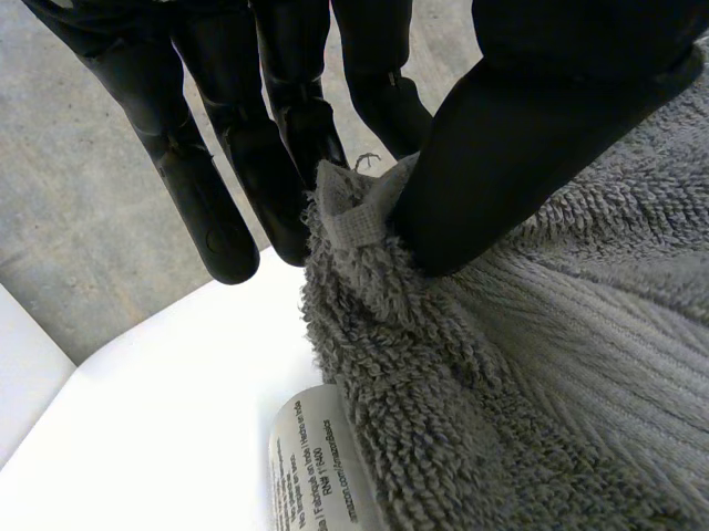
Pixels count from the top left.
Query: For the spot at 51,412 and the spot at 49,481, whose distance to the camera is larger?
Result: The spot at 51,412 is the farther one.
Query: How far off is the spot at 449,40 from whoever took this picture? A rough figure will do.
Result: The spot at 449,40 sits about 56 centimeters away.
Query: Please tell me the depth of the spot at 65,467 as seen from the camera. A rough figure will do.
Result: It's roughly 30 centimeters from the lens.
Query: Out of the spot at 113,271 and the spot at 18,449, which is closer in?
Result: The spot at 18,449 is in front.
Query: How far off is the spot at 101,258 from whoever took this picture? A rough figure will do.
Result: Maybe 51 centimeters.
